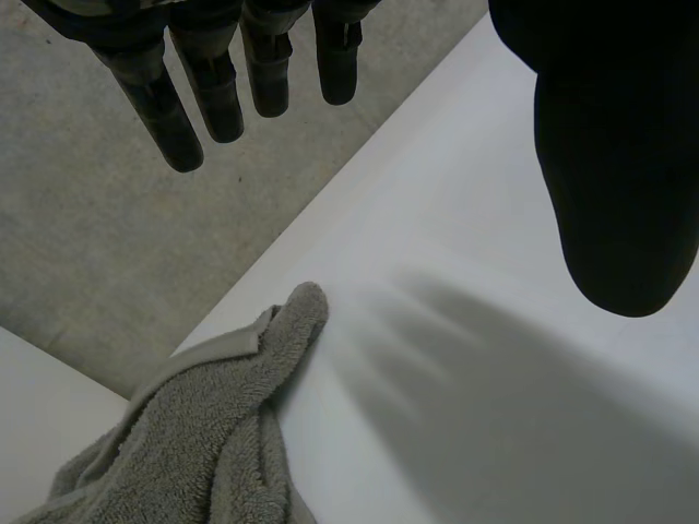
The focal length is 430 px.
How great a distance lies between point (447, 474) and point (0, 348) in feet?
1.917

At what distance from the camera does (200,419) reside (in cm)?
26.1

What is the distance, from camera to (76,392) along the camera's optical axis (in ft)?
1.841

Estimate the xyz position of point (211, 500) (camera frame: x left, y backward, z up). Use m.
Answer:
(0.077, -0.236, -0.130)

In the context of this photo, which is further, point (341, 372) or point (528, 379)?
point (341, 372)

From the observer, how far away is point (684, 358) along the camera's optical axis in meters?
0.148

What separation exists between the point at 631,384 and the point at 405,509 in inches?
4.08

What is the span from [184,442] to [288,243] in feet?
1.201

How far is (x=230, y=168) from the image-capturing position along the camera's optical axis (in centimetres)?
62.1

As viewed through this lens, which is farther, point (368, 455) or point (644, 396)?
point (368, 455)

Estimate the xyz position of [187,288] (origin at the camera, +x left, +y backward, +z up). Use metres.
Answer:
(0.243, -0.637, -0.034)

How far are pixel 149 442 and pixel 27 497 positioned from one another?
0.808 feet

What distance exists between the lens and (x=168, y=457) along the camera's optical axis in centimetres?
24.7

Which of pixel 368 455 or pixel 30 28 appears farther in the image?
pixel 30 28

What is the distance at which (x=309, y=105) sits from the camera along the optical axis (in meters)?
0.639

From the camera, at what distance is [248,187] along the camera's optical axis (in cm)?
63.5

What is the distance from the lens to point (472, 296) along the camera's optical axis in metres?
0.246
